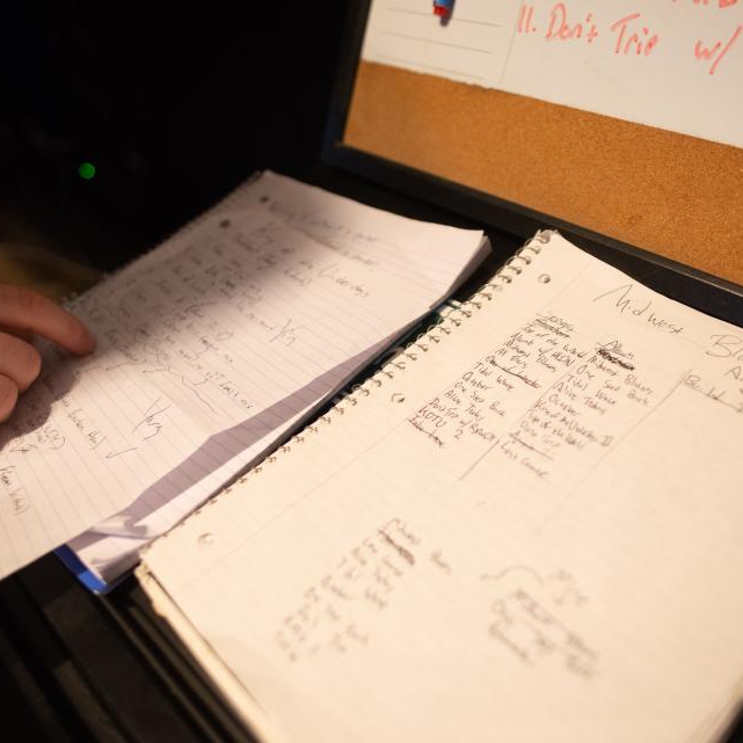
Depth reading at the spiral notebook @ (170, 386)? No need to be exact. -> 10 inches.
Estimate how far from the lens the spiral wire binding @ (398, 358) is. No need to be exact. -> 9 inches.
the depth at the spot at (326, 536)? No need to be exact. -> 8 inches.
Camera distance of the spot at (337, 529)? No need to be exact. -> 8 inches.
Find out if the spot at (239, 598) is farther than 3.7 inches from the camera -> Yes.
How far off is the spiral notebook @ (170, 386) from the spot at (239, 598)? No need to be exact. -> 4 inches.
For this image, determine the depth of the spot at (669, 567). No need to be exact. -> 7 inches.
